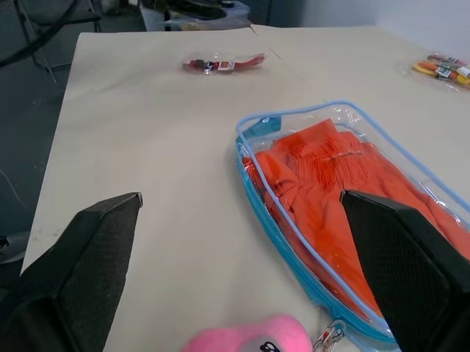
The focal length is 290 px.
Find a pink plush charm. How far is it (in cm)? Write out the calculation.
Position in the image: (277, 334)
Edges: (200, 333), (307, 333)
Apparent size = 307 − 200 = 107 px
Physical size ≈ 6.5 cm
Distance from the camera = focal length × physical size ÷ apparent size = 290 × 6.5 ÷ 107 = 17.6 cm
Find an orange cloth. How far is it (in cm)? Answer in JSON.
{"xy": [319, 161], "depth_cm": 30.1}
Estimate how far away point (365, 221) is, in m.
0.09
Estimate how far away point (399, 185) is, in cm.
29.8
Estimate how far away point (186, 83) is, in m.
0.47
